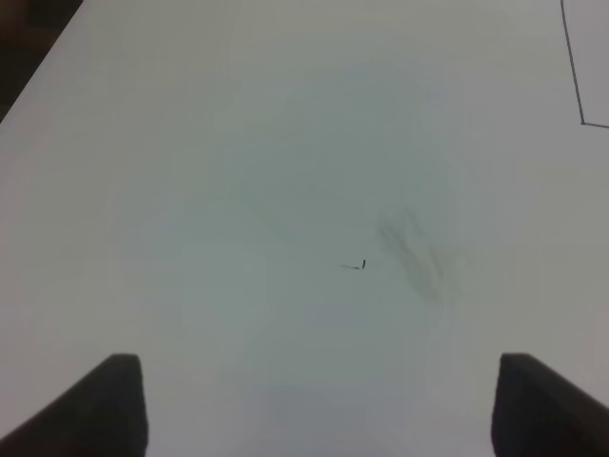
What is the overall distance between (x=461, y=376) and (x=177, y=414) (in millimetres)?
178

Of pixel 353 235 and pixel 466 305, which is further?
pixel 353 235

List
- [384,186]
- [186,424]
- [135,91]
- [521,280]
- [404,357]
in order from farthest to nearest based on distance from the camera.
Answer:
[135,91]
[384,186]
[521,280]
[404,357]
[186,424]

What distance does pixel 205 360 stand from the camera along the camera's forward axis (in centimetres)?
36.6

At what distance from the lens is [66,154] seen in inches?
17.81

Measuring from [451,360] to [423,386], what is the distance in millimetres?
26

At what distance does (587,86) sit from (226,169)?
0.336 metres

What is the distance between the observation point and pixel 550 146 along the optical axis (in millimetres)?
485

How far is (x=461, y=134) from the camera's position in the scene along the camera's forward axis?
1.596 feet

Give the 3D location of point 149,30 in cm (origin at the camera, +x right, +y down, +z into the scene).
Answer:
(-14.2, -18.0, 54.0)

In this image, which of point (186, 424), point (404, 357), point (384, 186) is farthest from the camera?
point (384, 186)

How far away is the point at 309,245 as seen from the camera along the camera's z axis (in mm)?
418

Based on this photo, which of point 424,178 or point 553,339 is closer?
point 553,339

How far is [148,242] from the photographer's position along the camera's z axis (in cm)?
41.2

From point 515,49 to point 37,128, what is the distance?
430mm

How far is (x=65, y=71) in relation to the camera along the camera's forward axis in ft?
1.652

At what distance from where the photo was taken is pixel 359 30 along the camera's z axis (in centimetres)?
55.5

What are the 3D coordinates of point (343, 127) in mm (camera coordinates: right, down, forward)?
(34, -83, 484)

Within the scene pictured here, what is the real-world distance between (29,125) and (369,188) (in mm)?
276

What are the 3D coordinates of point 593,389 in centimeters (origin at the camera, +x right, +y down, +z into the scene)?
(18.4, 10.4, 37.0)

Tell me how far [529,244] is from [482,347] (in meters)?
0.095

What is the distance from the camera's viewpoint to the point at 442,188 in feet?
1.486

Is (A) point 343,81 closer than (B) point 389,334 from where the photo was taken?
No
